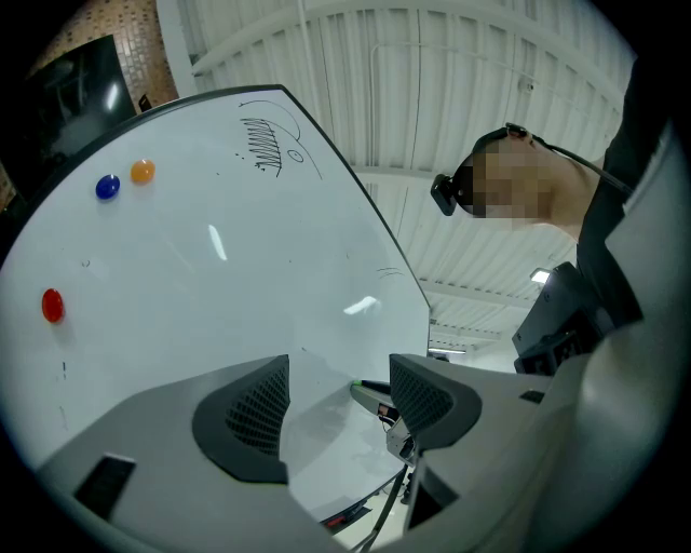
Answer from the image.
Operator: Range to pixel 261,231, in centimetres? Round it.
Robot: 21 cm
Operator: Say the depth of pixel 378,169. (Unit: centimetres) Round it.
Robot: 136 cm
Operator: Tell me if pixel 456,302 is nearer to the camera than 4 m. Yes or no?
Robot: Yes
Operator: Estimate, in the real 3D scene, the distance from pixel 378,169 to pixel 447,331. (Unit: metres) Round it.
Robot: 4.20 m
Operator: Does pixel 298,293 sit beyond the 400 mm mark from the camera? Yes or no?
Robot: No
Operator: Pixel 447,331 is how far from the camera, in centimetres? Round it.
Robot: 375 cm
